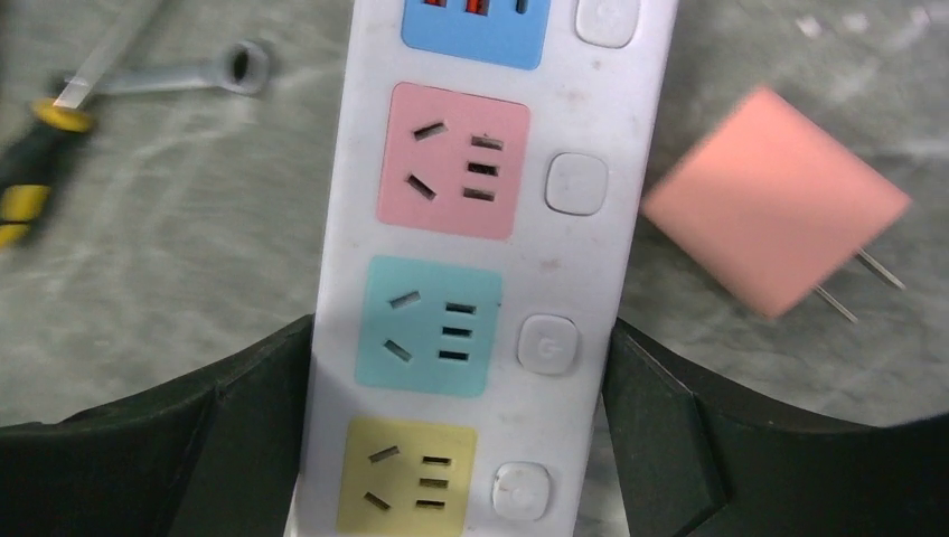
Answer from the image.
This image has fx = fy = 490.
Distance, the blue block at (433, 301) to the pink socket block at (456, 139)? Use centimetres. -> The distance is about 4.0 centimetres.
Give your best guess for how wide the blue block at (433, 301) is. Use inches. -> Looks like 1.3 inches.
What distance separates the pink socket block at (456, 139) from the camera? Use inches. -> Approximately 4.6 inches.
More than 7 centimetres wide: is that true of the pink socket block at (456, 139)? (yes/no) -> no
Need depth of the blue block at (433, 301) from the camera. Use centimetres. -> Around 12.2 centimetres.
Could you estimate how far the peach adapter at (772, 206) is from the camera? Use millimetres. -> Somewhere near 113 millimetres.
